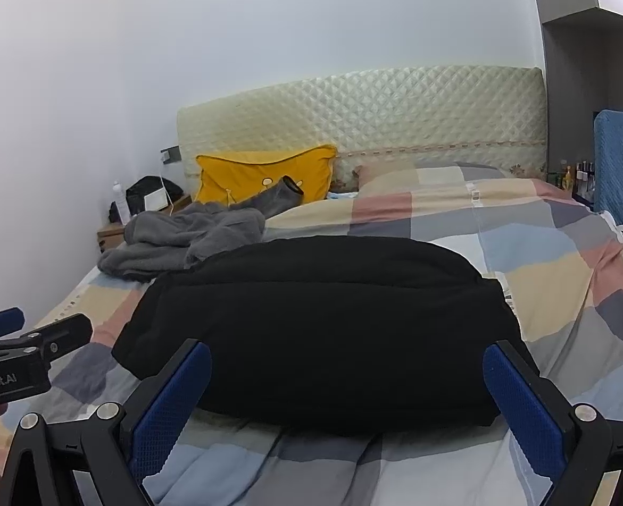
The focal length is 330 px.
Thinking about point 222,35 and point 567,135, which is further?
point 222,35

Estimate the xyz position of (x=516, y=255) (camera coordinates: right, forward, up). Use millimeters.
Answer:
(468, 645, -8)

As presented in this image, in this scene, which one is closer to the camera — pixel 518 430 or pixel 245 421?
pixel 518 430

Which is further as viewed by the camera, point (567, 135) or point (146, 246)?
point (567, 135)

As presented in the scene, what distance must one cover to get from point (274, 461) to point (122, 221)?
1.460 meters

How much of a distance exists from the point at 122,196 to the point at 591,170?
2.257 metres

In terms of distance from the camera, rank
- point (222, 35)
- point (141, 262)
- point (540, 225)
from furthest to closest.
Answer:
point (222, 35)
point (141, 262)
point (540, 225)

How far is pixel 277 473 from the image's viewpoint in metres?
0.322

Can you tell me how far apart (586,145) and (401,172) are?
0.967 m

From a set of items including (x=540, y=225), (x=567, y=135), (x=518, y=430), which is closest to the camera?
(x=518, y=430)

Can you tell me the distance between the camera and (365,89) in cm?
121.3

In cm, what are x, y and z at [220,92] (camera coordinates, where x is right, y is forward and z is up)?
(-45.8, 140.9, 77.3)

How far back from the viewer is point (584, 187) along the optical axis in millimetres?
1096

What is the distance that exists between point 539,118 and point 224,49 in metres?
1.483

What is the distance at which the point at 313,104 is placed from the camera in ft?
4.213

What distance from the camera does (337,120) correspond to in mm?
1289

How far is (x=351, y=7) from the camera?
1.117m

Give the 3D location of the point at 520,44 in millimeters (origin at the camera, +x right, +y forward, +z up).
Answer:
(902, 1005, 932)

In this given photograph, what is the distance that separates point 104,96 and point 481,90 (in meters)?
1.921

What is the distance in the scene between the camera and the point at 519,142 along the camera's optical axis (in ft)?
3.711

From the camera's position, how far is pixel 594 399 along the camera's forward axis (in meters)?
0.280

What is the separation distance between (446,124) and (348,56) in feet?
1.694

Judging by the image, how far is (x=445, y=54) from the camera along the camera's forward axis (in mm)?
1121
